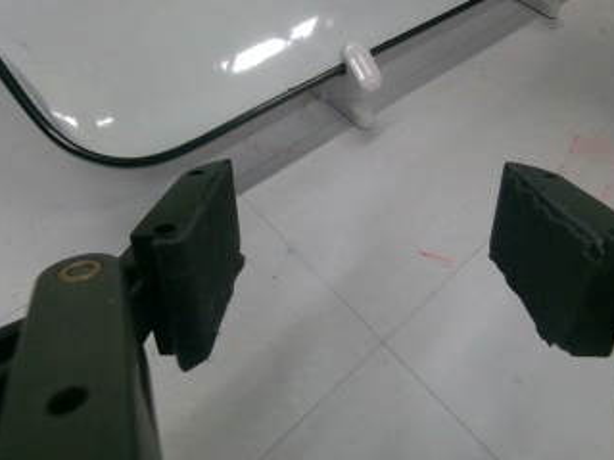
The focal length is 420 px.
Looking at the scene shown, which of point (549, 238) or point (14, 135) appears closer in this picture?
point (549, 238)

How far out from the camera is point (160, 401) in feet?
0.445

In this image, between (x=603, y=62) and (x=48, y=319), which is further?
(x=603, y=62)

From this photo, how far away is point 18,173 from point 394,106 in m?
0.173

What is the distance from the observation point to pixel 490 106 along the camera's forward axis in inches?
8.40

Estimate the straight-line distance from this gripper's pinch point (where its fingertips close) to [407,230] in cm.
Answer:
7.0

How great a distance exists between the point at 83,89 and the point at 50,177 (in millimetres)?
62

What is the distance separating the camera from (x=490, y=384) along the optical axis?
0.138 meters

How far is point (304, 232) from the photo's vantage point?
17.0cm

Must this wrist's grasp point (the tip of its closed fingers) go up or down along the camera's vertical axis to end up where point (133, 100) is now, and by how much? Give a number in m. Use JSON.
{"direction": "up", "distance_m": 0.039}

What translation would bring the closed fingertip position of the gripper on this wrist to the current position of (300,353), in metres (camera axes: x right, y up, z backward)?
(-0.016, -0.047, -0.037)

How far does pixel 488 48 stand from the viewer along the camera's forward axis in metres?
0.240

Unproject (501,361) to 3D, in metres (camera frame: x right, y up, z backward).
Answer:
(0.069, -0.047, -0.142)

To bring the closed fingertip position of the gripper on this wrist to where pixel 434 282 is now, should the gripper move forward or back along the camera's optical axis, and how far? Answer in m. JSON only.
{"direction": "forward", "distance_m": 0.052}

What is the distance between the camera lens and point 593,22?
26.0 centimetres

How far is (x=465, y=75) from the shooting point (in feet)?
0.741

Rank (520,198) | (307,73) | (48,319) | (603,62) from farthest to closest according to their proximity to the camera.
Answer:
1. (603,62)
2. (307,73)
3. (520,198)
4. (48,319)

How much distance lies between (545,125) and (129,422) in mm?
227

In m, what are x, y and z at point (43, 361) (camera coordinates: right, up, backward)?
(-0.036, -0.018, -0.059)

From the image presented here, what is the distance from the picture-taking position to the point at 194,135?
0.504 feet

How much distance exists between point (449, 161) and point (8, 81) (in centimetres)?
16.8

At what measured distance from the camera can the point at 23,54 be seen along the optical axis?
0.133 m

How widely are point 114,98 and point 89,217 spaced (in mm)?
54

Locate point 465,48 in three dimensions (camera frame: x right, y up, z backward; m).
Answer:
(0.094, 0.108, -0.239)

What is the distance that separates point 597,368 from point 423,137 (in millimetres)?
123

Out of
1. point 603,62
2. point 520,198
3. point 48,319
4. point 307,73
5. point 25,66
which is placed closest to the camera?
point 48,319

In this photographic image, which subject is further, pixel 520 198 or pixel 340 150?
pixel 340 150
